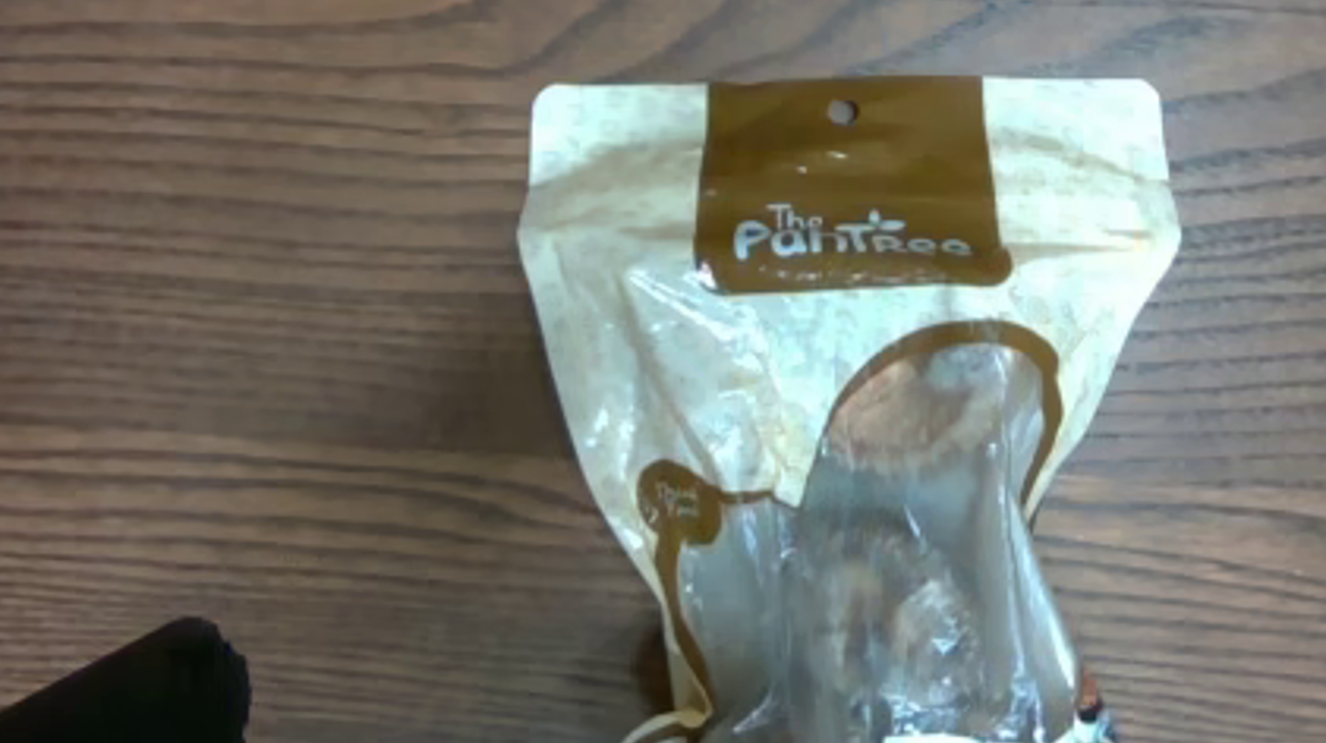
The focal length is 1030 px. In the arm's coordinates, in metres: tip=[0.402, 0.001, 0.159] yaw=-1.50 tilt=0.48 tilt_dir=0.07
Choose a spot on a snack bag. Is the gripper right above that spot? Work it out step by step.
Snack bag: at (848, 262)
Spot straight below the gripper: (778, 480)
Error right in the image ~ 0.016 m
Error up in the image ~ 0.049 m
Image right, in the arm's axes = (cos(yaw), sin(yaw)) = (cos(-1.50), sin(-1.50)) = (0.071, -0.997)
Image up, in the arm's axes = (-sin(yaw), cos(yaw)) = (0.997, 0.071)
Move = error right * image right + error up * image up = 0.016 * (0.071, -0.997) + 0.049 * (0.997, 0.071) = (0.050, -0.012) m
Target = tip + move = (0.402, 0.001) + (0.050, -0.012) = (0.452, -0.011) m
Distance to move = sqrt(0.050**2 + (-0.012)**2) = 0.051 m
Lined up (within 0.02 m)? 0.051 >= 0.02, so no
